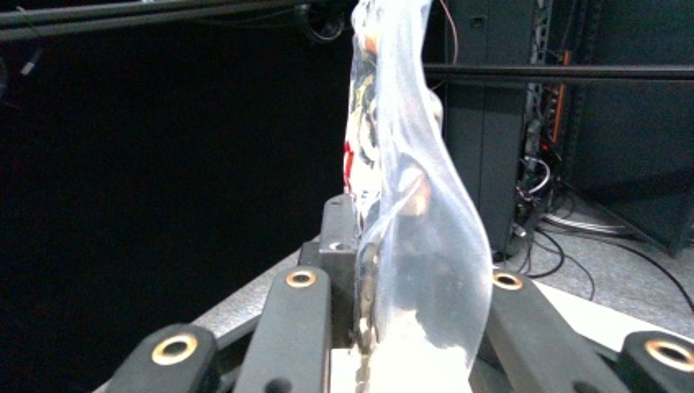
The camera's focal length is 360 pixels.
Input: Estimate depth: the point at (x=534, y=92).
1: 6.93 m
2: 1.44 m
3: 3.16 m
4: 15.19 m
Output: 2
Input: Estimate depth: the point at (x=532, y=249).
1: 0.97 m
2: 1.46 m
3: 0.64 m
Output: 2
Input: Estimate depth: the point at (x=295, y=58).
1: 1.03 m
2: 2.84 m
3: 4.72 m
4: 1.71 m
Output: 1
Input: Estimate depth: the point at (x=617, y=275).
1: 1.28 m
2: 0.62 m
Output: 1
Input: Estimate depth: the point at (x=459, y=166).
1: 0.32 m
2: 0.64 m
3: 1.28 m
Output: 3
